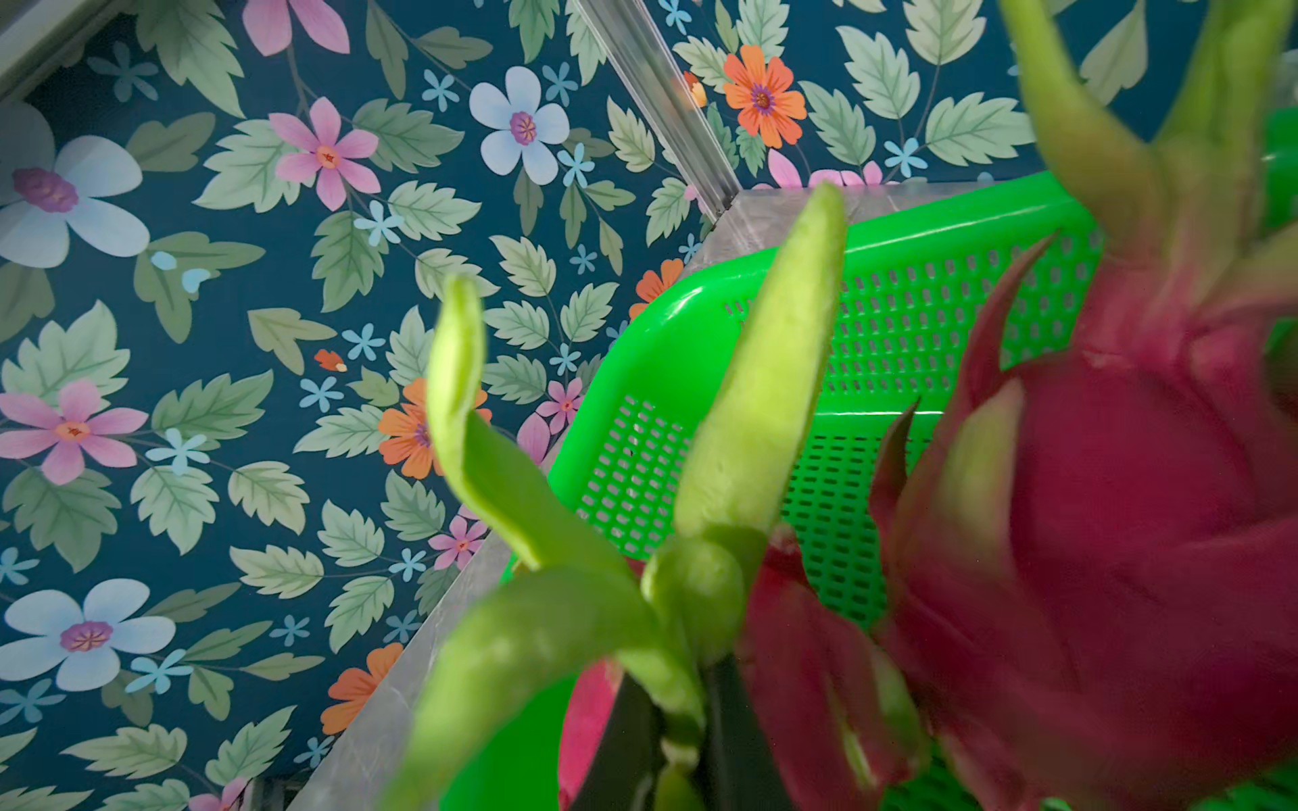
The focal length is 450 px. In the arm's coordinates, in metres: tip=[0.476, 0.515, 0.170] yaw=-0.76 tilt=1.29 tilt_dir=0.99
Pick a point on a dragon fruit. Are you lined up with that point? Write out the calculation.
Dragon fruit: at (1160, 457)
Spot straight below the gripper: (672, 653)
Offset right in the image ≈ 0.096 m
Offset up in the image ≈ 0.022 m
Image right, in the arm's axes = (cos(yaw), sin(yaw)) = (cos(-0.76), sin(-0.76)) = (0.725, -0.689)
Image up, in the arm's axes = (-sin(yaw), cos(yaw)) = (0.689, 0.725)
Move = offset right × image right + offset up × image up = 0.096 × (0.725, -0.689) + 0.022 × (0.689, 0.725) = (0.085, -0.050) m
Target = tip + move = (0.476, 0.515) + (0.085, -0.050) = (0.561, 0.465) m
Distance to move = √(0.085² + (-0.050)²) = 0.099 m
Lined up (within 0.02 m)? 0.099 ≥ 0.02, so no
